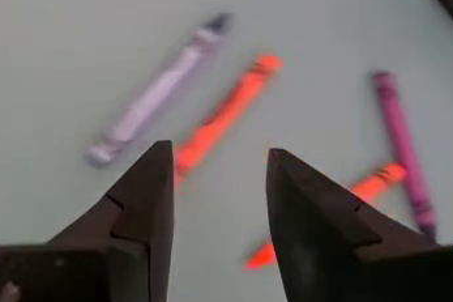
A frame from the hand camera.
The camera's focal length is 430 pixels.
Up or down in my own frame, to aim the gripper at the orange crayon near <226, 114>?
The gripper should go down.
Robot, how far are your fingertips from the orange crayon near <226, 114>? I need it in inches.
Distance is 3.7 inches.
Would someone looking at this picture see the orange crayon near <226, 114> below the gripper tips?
No.
